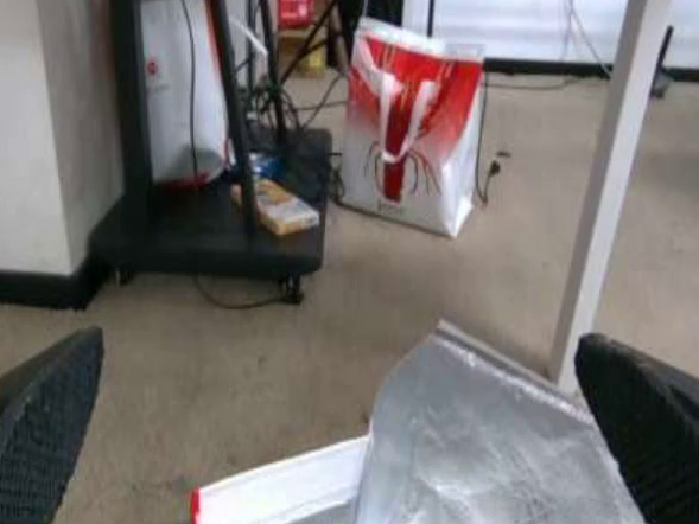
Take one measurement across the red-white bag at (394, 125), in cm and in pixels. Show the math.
True span ≈ 28.3 cm
Edge pixels: (347, 121), (478, 133)
Span in pixels = √((478 − 347)² + (133 − 121)²) = 132 px
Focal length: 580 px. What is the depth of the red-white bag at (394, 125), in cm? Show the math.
Distance = focal length × true span ÷ span in pixels = 580 × 28.3 ÷ 132 = 124.3 cm
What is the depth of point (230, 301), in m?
1.02
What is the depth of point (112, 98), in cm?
108.1
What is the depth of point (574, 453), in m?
0.31
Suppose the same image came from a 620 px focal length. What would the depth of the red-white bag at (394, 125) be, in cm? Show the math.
Distance = focal length × true span ÷ span in pixels = 620 × 28.3 ÷ 132 = 132.9 cm
